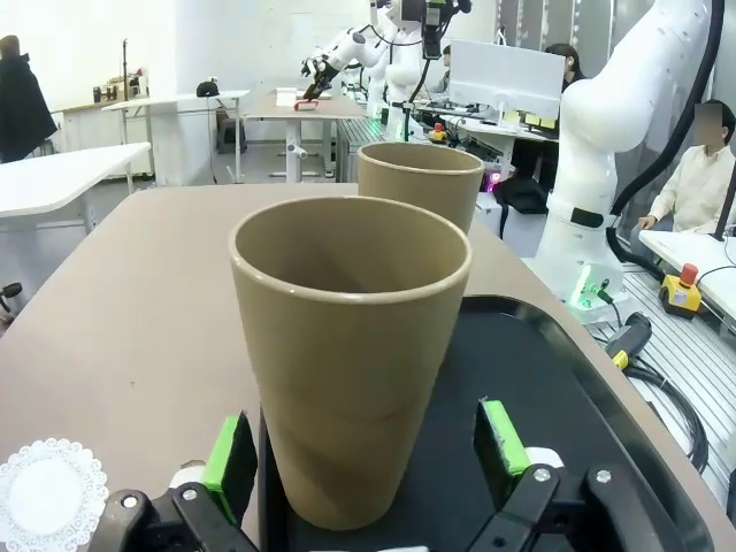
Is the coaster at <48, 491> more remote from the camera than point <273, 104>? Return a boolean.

false

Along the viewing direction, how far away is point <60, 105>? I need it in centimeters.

316.6 cm

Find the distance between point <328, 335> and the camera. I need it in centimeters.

11.6 cm

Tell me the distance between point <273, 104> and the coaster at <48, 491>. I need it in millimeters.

2190 mm

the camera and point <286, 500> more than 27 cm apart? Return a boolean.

false

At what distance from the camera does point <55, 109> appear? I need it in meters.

3.157 m

